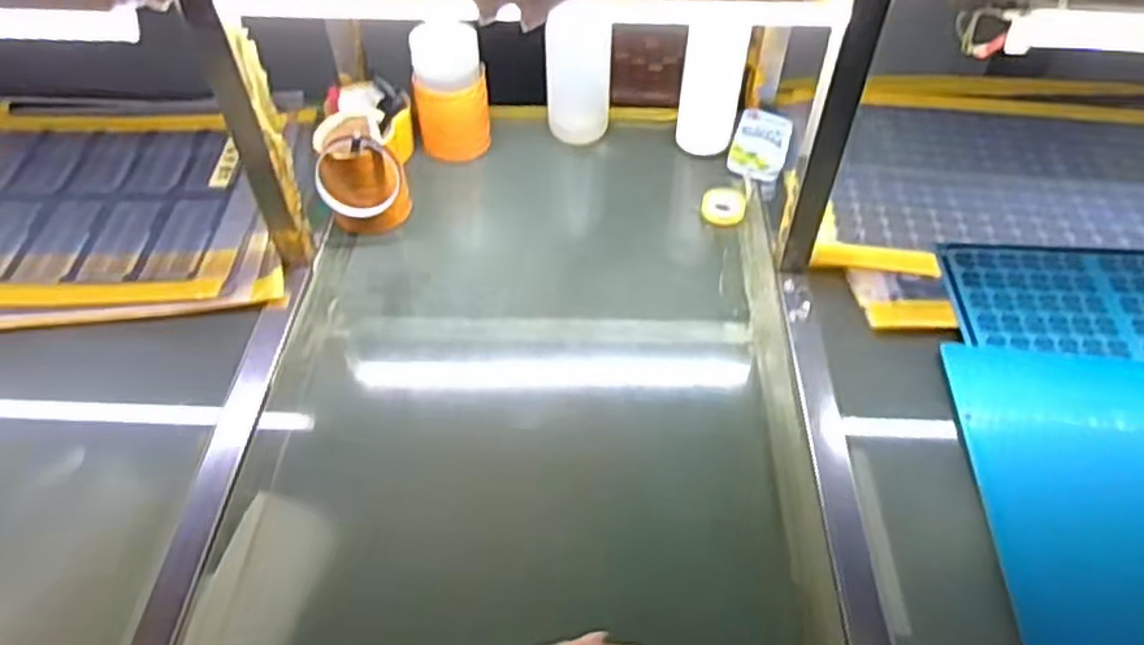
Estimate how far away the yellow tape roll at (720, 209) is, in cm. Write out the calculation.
Edges: (699, 207), (746, 207)
Physical span ≈ 5.1 cm
Span in the image = 746 - 699 = 47 px
Focal length ≈ 760 px
Depth = focal length * physical span / span in the image = 760 * 5.1 / 47 = 82.5 cm
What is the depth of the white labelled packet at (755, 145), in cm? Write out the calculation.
Edges: (770, 112), (750, 179)
Physical span ≈ 8.2 cm
Span in the image = sqrt((770 - 750)^2 + (179 - 112)^2) = 70 px
Depth = focal length * physical span / span in the image = 760 * 8.2 / 70 = 89.0 cm
